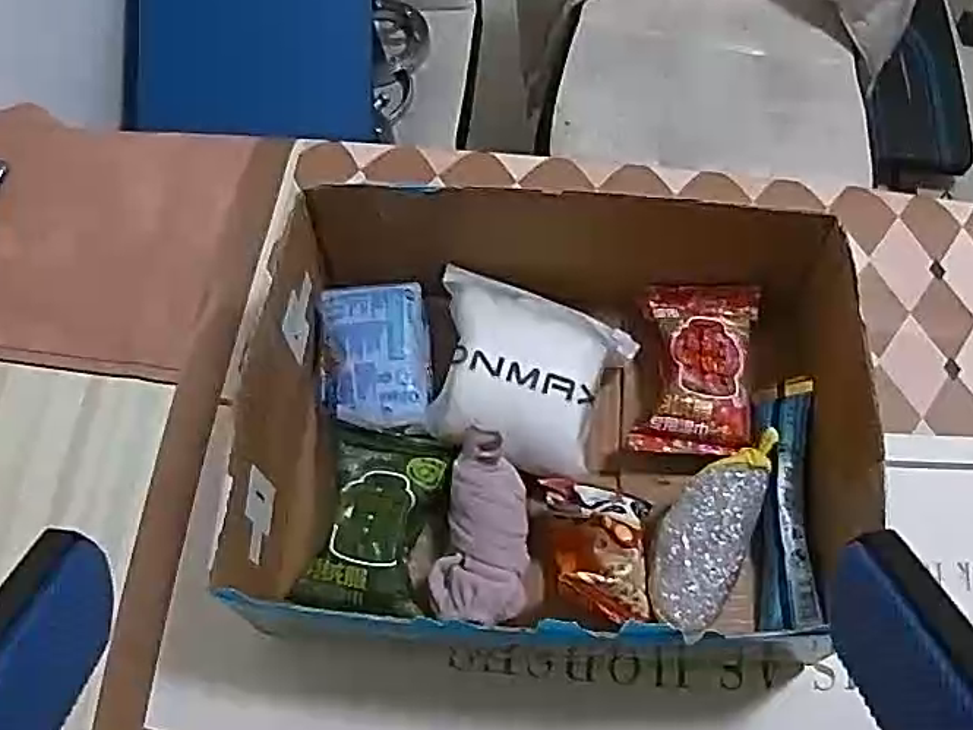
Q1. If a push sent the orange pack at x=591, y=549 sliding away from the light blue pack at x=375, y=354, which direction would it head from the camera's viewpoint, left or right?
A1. Right

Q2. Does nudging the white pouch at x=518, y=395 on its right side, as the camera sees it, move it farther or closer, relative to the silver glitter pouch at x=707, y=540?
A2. Farther

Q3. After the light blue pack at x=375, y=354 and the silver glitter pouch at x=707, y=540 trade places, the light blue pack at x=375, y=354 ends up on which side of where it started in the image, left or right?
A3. Right

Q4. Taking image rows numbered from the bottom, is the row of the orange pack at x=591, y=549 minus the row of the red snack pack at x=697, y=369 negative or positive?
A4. Negative

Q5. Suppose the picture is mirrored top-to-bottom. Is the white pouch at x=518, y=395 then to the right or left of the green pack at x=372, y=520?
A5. Right

